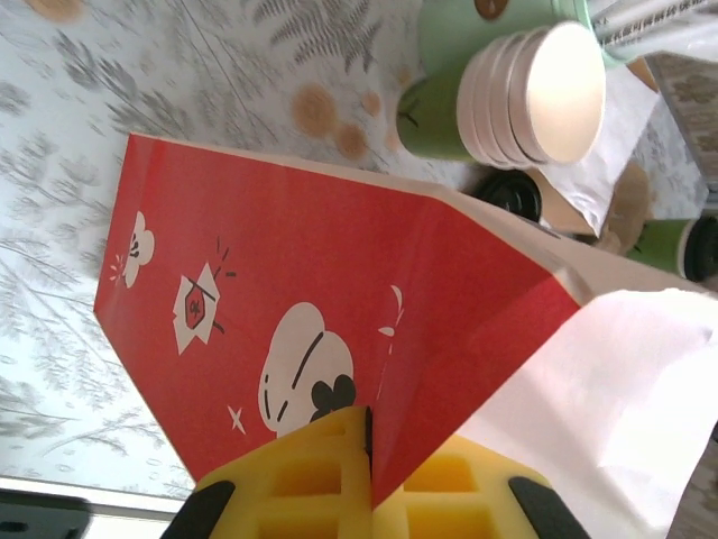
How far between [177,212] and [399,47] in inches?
11.27

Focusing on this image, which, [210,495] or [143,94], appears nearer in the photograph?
[210,495]

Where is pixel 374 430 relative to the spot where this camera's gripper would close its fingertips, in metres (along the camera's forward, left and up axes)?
(-0.015, 0.000, 0.006)

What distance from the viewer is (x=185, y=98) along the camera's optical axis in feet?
0.974

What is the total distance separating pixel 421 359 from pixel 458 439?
0.015 m

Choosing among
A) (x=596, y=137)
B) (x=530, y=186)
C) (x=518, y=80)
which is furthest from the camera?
(x=530, y=186)

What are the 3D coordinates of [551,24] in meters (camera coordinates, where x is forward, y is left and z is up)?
(0.297, -0.129, 0.169)

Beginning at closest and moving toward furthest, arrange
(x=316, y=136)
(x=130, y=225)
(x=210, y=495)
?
(x=210, y=495), (x=130, y=225), (x=316, y=136)

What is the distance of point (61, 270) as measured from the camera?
10.76 inches

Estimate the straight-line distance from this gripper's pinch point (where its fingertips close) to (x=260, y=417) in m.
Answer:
0.046

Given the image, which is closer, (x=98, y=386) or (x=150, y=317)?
(x=150, y=317)

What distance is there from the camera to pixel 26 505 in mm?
281

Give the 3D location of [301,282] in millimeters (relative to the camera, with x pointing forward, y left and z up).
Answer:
(115, 16, -3)

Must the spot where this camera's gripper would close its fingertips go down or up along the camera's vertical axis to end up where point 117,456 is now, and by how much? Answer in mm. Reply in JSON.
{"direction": "down", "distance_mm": 99}

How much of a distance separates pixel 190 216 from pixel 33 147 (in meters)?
0.155

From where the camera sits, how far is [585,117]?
0.992ft

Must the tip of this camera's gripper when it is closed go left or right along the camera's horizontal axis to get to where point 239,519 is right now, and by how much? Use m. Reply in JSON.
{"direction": "left", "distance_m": 0.018}

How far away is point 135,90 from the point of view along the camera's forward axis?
280 millimetres

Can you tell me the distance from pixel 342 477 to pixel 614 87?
0.587 m

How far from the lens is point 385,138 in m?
0.394

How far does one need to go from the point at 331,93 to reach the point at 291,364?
0.294 metres

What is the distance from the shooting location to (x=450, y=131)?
1.058 ft

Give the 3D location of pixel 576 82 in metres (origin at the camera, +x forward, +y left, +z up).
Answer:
(0.292, -0.144, 0.126)

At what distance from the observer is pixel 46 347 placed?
0.275 meters

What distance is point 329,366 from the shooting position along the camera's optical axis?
0.342 feet

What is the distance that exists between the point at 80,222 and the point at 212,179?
16.4cm
